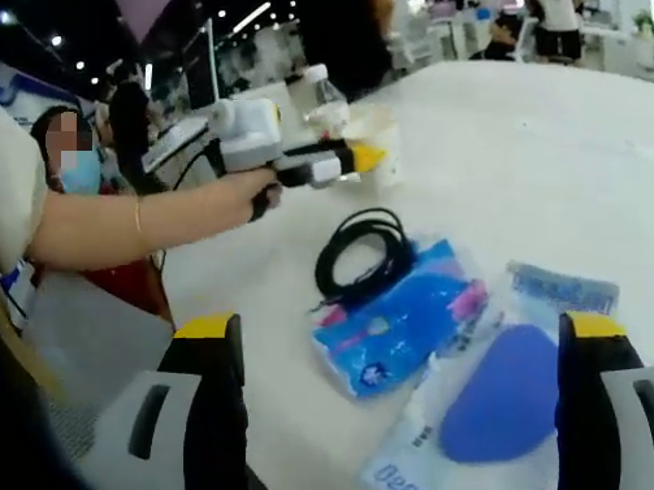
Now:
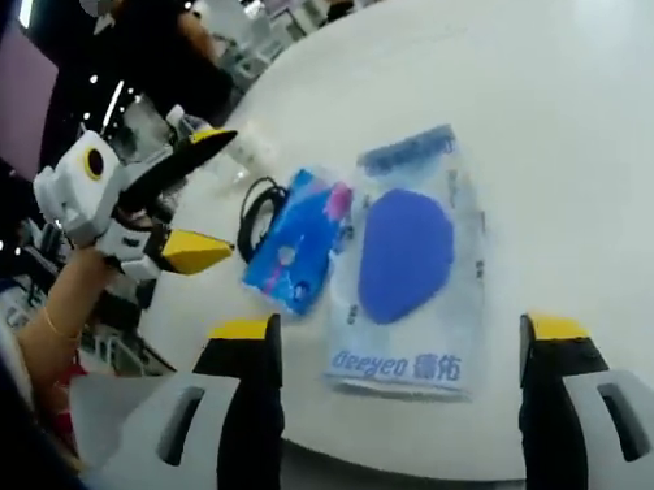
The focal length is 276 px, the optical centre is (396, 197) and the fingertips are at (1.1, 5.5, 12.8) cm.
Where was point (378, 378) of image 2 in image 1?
out of view
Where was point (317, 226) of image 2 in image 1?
[429, 315]
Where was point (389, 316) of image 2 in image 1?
[459, 456]
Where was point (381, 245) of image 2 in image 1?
[494, 379]
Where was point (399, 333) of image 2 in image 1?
[459, 477]
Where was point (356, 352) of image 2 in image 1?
[405, 475]
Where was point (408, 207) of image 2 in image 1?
[539, 352]
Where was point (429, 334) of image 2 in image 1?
out of view
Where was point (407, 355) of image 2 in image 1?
out of view
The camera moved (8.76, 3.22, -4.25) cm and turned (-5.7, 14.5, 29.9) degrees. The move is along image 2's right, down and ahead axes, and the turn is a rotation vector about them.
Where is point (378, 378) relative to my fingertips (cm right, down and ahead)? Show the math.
Same point in image 1: out of view, so can't triangulate
Estimated depth ≈ 14.4 cm
Right of the camera ≈ -1.1 cm
Down from the camera ≈ 11.2 cm
Offset = (right, down, depth) - fingertips = (-1.1, 11.2, 14.4) - (1.1, 5.5, 12.8) = (-2.2, 5.7, 1.6) cm
If I closed now, would that point be between the fingertips? no
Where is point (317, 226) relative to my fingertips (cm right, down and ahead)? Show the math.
Same point in image 1: (429, 315)
Lens distortion: too large to triangulate
Estimated depth ≈ 24.8 cm
Right of the camera ≈ -7.3 cm
Down from the camera ≈ 2.7 cm
Offset = (right, down, depth) - fingertips = (-7.3, 2.7, 24.8) - (1.1, 5.5, 12.8) = (-8.4, -2.8, 12.0) cm
If I closed now, would that point be between the fingertips? no
